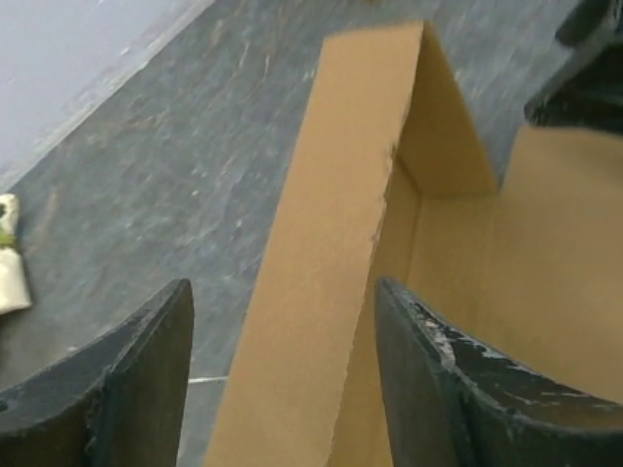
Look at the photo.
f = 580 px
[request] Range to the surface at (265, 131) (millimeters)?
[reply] 565mm or so.
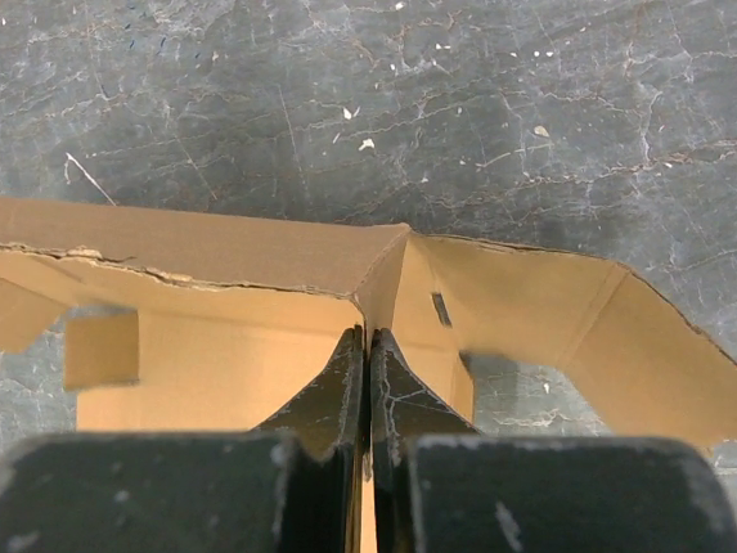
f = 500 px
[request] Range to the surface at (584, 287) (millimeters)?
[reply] 232mm or so.
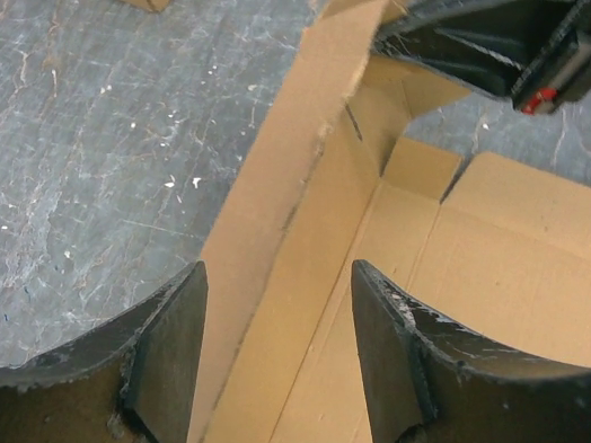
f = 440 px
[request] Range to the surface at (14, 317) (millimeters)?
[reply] 374mm or so.
